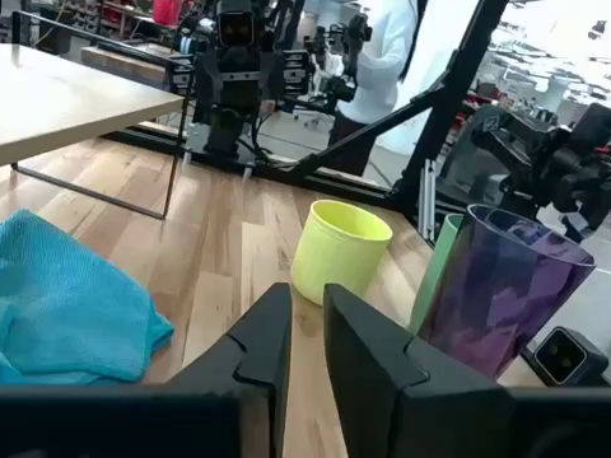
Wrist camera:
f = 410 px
(1) Measure the gap from the fingertips to the purple tumbler. (in inches)
Solution: 9.0
